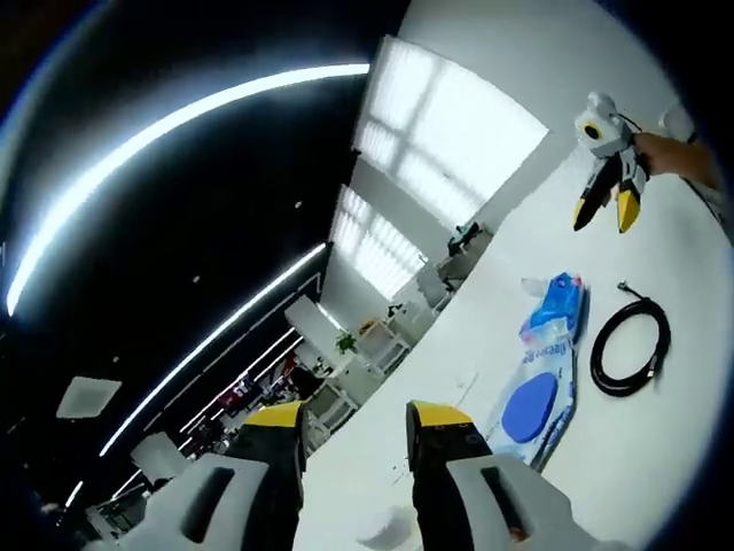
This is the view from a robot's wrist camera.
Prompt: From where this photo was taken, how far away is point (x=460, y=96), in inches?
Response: 59.9 in

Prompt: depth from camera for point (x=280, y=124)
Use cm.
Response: 189.4 cm

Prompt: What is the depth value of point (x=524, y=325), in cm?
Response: 35.7 cm

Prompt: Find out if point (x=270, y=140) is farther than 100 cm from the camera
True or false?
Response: True

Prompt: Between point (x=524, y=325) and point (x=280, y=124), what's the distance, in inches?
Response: 100.1 in

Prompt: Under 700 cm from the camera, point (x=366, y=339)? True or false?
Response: True

